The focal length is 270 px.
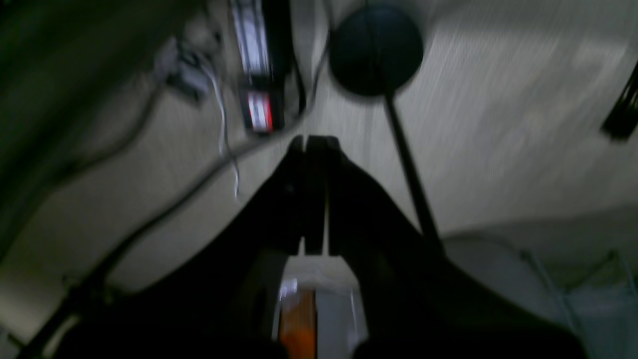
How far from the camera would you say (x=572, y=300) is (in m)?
1.429

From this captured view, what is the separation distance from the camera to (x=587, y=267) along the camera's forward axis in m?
1.359

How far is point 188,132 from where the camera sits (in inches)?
30.87

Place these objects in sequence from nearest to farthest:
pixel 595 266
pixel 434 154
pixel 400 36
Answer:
pixel 400 36, pixel 434 154, pixel 595 266

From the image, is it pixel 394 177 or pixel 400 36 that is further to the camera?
pixel 394 177

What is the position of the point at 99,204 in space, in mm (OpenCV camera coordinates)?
(-818, 90, 1010)

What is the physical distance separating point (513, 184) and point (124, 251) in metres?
1.609

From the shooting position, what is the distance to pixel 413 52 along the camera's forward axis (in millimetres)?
598

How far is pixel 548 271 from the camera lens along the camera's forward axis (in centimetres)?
138.1

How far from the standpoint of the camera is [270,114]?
63.7 cm

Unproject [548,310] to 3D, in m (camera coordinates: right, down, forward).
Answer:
(0.768, 0.439, 0.905)

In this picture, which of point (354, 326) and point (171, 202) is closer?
point (171, 202)

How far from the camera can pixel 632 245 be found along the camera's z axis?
122.0 centimetres

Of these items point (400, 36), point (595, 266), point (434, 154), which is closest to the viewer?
point (400, 36)

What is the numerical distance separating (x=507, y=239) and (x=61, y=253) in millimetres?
2007

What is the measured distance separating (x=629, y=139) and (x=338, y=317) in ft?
4.480

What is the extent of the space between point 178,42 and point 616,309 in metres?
2.252

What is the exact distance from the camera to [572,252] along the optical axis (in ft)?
4.098

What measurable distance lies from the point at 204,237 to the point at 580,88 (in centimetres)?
133.5

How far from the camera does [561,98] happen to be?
0.712 m

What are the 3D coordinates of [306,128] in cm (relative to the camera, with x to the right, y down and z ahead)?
(-3.6, -14.4, 77.4)

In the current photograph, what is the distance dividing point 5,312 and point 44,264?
98.3 centimetres
